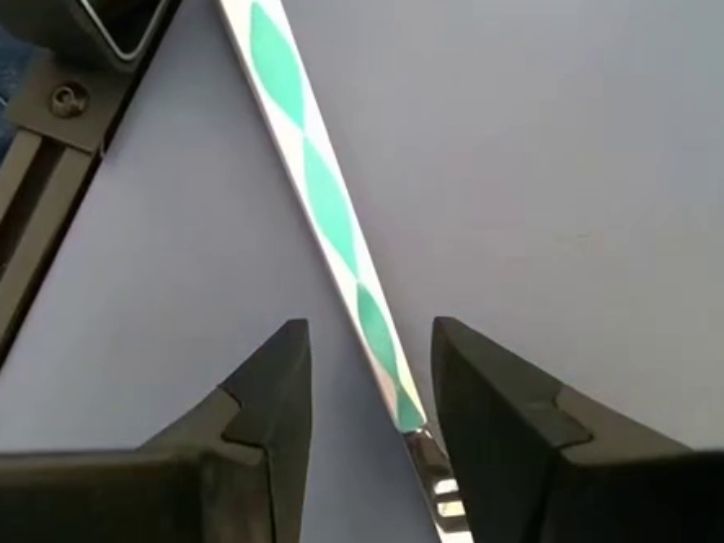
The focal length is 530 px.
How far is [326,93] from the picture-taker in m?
0.139

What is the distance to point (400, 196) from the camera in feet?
0.453

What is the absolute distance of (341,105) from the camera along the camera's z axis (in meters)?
0.139

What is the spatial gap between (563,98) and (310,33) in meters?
0.070

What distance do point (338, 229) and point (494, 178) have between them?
4.4 centimetres

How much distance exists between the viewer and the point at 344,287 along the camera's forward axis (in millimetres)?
130

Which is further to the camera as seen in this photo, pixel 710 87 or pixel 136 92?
pixel 710 87

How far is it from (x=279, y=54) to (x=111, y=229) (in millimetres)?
60

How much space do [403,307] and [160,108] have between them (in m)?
0.080

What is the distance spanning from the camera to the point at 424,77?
0.471ft

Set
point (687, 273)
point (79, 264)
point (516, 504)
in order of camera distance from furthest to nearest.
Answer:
point (687, 273)
point (79, 264)
point (516, 504)

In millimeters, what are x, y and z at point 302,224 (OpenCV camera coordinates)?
(-15, -12, 134)

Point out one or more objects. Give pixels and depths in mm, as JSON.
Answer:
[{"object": "green-and-white-handled utensil", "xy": [317, 183], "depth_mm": 130}]

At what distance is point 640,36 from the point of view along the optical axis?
15.3cm

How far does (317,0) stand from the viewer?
0.468ft

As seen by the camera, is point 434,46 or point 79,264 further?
point 434,46

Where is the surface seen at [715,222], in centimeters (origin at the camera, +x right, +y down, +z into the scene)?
(9.3, -1.3, 14.8)

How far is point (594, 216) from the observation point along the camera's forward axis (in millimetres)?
144
